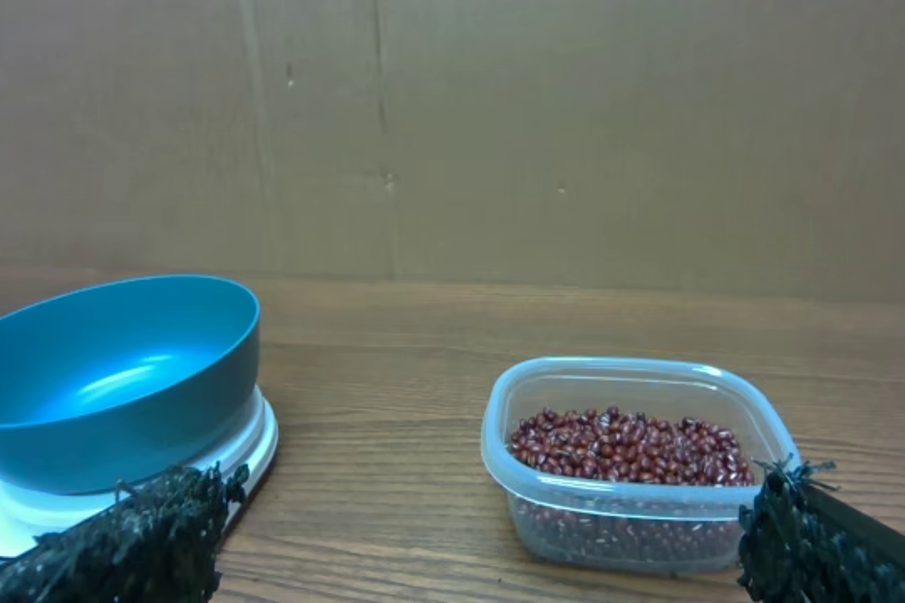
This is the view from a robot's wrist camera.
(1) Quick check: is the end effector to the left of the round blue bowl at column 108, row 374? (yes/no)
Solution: no
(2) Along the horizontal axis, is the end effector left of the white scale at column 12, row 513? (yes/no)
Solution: no
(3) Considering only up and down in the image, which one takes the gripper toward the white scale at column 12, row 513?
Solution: down
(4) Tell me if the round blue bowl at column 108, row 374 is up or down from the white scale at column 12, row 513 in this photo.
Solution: up
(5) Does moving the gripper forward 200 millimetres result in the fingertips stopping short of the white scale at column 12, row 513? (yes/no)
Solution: no
